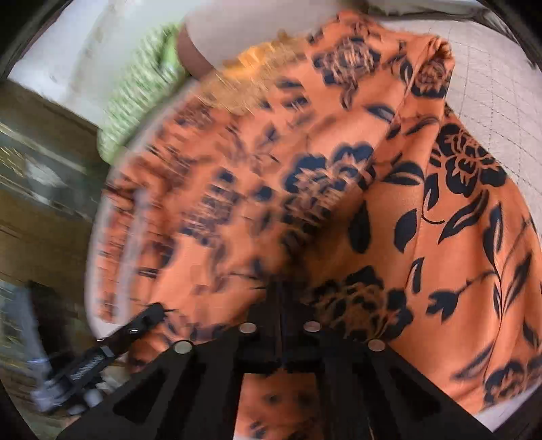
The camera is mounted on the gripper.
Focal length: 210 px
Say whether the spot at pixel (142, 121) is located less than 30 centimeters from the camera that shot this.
No.
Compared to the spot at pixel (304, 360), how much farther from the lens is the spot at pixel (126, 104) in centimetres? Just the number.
38.2
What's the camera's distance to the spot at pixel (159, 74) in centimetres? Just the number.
39.2
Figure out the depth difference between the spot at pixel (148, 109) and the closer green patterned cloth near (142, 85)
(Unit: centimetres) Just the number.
7.7
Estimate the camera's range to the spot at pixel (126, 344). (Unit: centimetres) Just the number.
13.6
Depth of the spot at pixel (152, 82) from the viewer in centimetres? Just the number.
39.8
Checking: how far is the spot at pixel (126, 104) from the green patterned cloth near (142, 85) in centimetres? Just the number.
10.5
